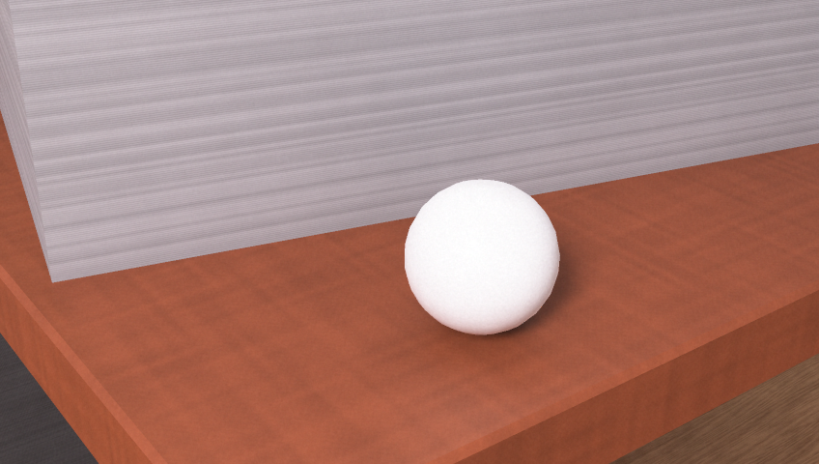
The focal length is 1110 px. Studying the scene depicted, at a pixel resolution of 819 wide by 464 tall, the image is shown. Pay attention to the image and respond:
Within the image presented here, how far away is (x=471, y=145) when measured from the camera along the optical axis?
0.374 m

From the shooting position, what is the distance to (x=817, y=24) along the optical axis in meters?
0.413

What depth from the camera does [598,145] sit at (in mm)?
396

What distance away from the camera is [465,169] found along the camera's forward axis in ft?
1.236

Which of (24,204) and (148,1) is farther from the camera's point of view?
(24,204)

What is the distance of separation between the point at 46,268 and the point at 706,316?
19.9 cm

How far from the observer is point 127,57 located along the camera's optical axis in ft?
1.029

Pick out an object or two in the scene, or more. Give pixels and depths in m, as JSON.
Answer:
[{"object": "ball", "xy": [482, 256], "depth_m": 0.285}]

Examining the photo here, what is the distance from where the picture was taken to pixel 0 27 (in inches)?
13.92

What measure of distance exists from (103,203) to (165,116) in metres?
0.032

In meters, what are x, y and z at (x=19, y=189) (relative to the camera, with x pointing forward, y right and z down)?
(0.392, -0.138, -0.015)

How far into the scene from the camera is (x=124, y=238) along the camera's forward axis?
1.105 ft

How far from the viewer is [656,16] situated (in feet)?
1.253

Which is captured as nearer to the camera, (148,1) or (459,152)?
(148,1)

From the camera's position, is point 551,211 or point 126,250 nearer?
point 126,250

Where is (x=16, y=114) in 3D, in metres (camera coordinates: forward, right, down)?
(0.353, -0.125, -0.037)

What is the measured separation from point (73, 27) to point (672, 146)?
0.717ft

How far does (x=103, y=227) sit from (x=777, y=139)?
0.843 ft
